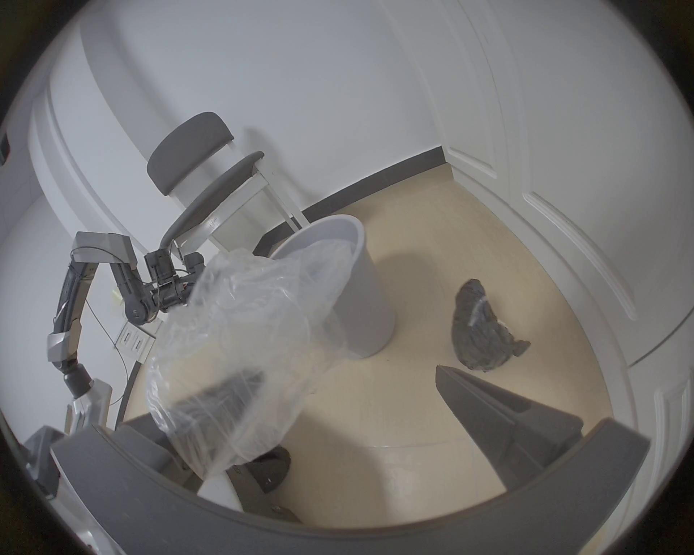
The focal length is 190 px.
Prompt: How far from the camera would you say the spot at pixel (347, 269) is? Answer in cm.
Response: 22.9cm.

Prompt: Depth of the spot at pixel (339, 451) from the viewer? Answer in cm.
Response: 28.2cm.

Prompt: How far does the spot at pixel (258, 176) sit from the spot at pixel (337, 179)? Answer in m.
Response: 0.520m.

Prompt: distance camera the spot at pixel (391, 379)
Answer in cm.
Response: 33.6cm.

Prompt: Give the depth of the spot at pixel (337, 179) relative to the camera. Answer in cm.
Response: 87.4cm.

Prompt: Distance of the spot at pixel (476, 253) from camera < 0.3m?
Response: No.

